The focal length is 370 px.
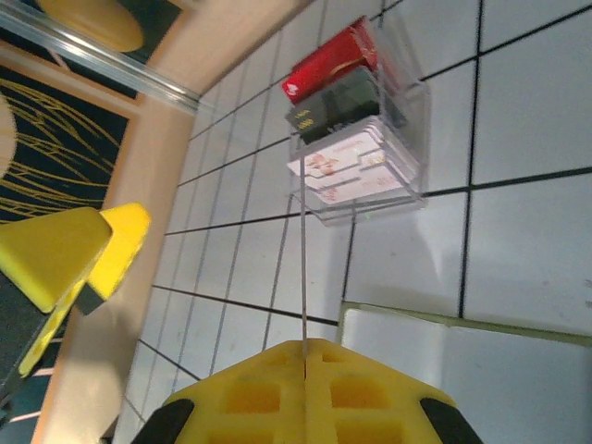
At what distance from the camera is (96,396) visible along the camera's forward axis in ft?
2.289

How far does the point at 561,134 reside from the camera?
20.1cm

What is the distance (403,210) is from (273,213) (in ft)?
0.588

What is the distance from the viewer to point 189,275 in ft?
1.846

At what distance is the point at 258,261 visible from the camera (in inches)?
16.32

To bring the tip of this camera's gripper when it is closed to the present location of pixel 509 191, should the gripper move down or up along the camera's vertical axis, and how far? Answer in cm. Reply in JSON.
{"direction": "up", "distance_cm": 5.4}

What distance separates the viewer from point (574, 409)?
16.2 centimetres

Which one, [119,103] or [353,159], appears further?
[119,103]

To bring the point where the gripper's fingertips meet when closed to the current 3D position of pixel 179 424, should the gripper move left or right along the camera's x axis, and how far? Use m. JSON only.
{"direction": "left", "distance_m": 0.020}

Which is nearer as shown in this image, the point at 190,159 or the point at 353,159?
the point at 353,159

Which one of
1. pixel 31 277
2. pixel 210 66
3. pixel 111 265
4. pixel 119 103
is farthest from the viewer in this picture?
pixel 119 103

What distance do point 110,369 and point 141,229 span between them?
0.627 meters

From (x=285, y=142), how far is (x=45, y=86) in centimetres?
54.7

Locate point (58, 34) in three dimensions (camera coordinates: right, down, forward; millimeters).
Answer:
(-446, -360, 681)

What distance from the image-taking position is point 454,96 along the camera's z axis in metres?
0.264

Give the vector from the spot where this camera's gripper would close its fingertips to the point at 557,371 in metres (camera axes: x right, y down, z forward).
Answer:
(0.121, 0.034, 0.078)

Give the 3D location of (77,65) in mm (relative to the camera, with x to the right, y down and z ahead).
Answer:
(-434, -319, 719)

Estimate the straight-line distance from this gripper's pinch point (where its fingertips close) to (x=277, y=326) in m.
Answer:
0.270

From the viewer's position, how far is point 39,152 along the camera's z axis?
2.204ft

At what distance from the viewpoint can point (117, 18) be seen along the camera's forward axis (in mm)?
639

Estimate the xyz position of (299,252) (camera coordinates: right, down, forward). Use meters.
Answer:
(0.003, 0.027, 0.359)

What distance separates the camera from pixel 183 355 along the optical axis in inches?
19.83

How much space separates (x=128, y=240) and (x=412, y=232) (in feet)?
0.624

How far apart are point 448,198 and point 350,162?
74 mm

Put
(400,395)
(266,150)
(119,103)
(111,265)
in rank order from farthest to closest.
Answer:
(119,103) → (266,150) → (111,265) → (400,395)

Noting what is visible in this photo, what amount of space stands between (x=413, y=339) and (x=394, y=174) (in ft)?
0.349
